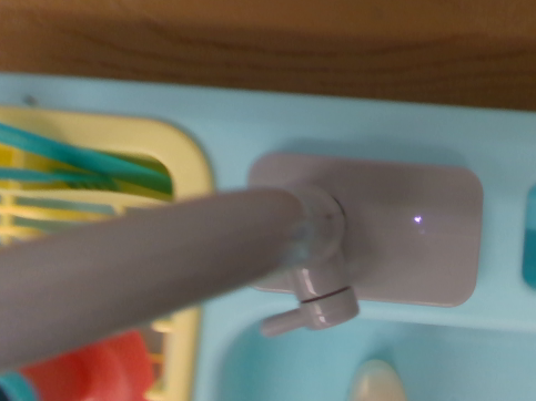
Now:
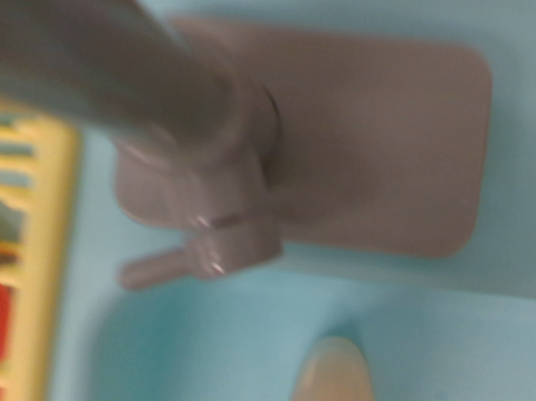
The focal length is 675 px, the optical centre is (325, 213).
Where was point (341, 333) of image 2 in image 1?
[380, 357]
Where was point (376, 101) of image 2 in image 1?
[409, 207]
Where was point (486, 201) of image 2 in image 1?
[482, 267]
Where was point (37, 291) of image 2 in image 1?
[185, 336]
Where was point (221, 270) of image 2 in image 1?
[327, 324]
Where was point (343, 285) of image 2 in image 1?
[380, 321]
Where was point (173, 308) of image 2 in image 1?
[259, 342]
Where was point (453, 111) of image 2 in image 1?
[458, 212]
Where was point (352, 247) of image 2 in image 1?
[396, 302]
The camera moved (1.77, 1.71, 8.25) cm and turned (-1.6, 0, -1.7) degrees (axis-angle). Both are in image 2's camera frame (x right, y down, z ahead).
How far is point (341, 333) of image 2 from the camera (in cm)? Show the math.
Match in image 1: (380, 357)
Lens distortion: small
Without the rotation = (380, 357) rotated by (1.6, 0, 1.7) degrees = (376, 339)
Disparity in x = 376 - 341 = 35 px
Pixels from centre = 376 - 325 = 51 px
Depth = (focal length * move right - pixels from centre * move ahead) / disparity = (675 * 1.77 - 51 * 8.25) / 35 = (1194.75 - 420.75) / 35 = 774 / 35 = 22.1 cm
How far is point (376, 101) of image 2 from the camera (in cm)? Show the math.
Match in image 1: (409, 207)
Lens distortion: small
Without the rotation = (409, 207) rotated by (1.6, 0, 1.7) degrees = (409, 191)
Disparity in y = 191 - 101 = 90 px
Pixels from centre = 191 - 213 = -22 px
Depth = (focal length * move down - pixels from centre * move ahead) / disparity = (675 * 1.71 - (-22) * 8.25) / 90 = (1154.25 - (-181.5)) / 90 = 1335.75 / 90 = 14.8 cm
